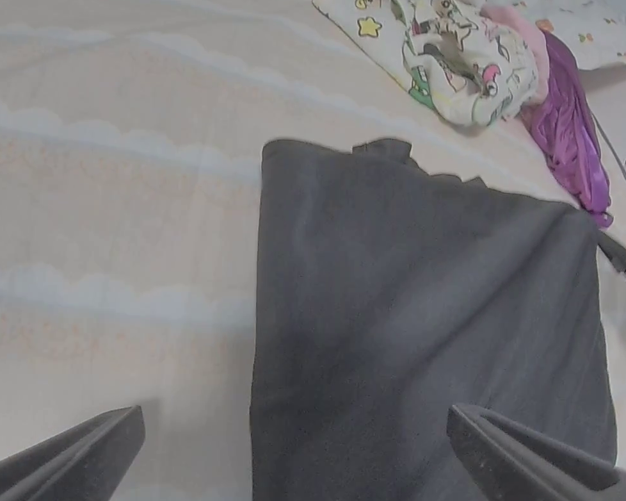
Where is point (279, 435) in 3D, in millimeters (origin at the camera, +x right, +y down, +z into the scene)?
(-11, 64, 105)

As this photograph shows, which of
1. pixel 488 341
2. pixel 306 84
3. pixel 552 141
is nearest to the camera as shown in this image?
pixel 488 341

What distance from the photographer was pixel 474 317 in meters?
0.162

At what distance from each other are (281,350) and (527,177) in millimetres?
361

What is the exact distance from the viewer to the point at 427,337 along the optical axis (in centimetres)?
14.3

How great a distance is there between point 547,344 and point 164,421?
218 mm

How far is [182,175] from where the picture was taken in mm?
149

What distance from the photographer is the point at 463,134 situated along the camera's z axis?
0.979ft

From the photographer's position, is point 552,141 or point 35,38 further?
point 552,141

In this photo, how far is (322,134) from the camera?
0.669ft

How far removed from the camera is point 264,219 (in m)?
0.135

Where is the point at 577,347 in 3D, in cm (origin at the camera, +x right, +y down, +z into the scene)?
(19.2, 6.9, 20.0)

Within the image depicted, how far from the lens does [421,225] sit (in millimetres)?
169

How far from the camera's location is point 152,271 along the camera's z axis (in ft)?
0.411

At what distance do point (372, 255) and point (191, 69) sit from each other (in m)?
0.152

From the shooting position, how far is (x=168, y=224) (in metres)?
0.137

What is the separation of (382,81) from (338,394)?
25.5cm

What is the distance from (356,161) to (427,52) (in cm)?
20.7

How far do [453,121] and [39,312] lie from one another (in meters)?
0.325

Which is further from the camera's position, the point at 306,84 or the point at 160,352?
the point at 306,84

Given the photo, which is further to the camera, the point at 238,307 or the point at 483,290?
the point at 483,290

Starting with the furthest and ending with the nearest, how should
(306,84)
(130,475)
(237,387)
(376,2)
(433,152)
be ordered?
(376,2), (433,152), (306,84), (237,387), (130,475)

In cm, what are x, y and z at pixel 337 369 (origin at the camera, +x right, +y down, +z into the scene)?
(0.9, 4.4, 12.0)
